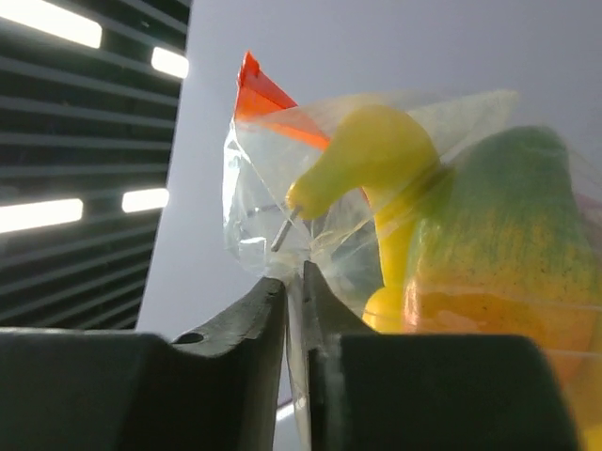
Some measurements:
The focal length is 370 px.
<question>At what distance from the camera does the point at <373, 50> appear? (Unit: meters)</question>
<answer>I'd estimate 0.619 meters.</answer>
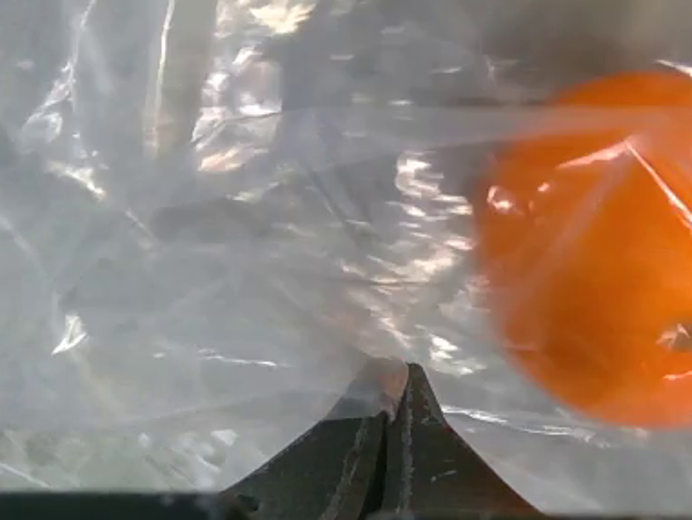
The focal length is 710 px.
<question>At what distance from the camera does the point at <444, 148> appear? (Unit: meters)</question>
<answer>I'd estimate 0.180 meters.</answer>
